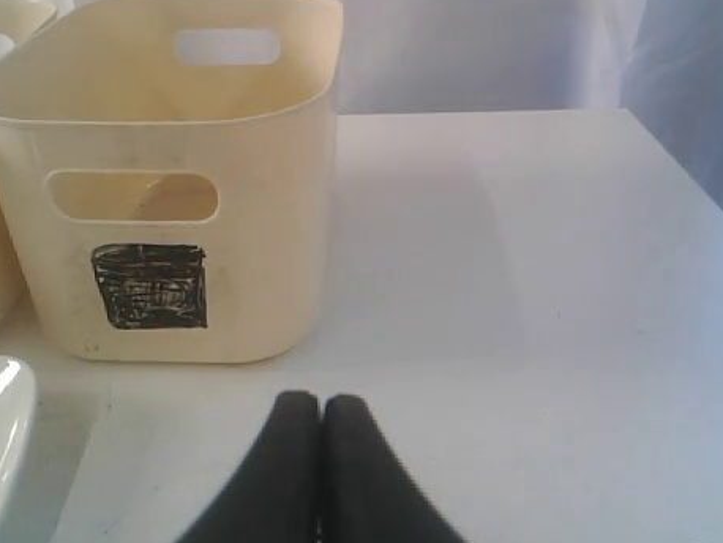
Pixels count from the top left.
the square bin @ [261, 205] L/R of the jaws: Left.
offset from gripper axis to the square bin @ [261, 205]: 2.2cm left, then 3.0cm down.
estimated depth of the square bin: 32.7cm.
